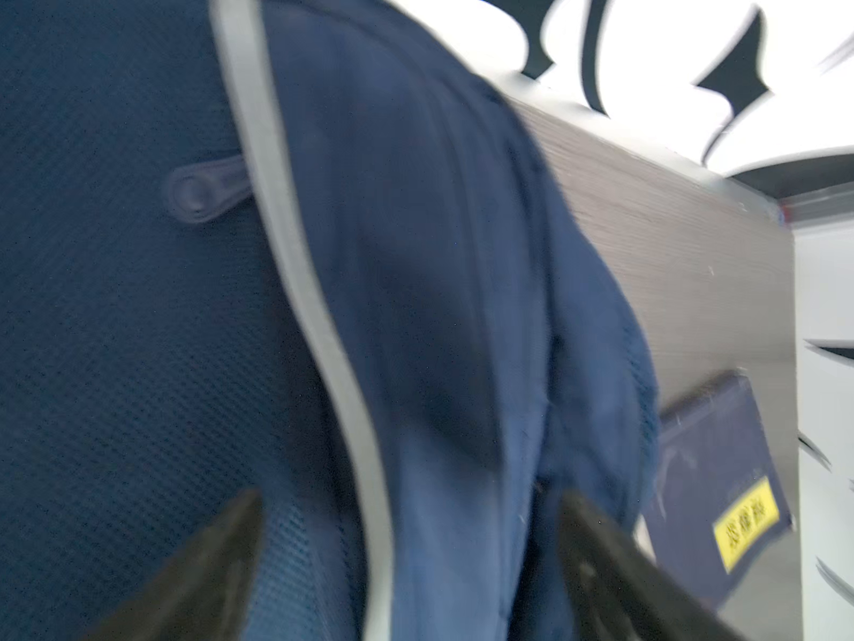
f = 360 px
1. does the yellow label at <746, 522> fall within 70 cm of gripper tips
Write 1 for yes and 0 for no.
1
